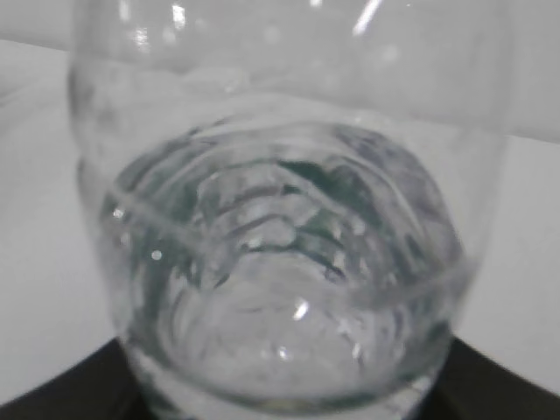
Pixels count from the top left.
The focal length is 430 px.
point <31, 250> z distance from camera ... 30 cm
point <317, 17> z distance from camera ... 41 cm
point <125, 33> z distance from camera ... 48 cm
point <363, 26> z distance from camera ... 40 cm
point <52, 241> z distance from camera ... 30 cm
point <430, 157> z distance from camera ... 41 cm
